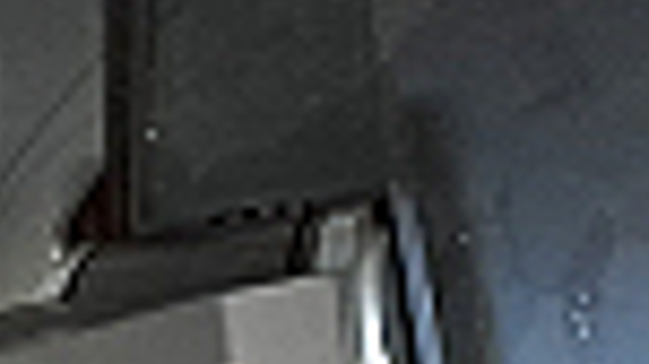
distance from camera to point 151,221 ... 49.1cm
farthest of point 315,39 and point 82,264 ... Point 315,39
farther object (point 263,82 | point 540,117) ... Point 263,82
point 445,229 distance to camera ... 41.2cm
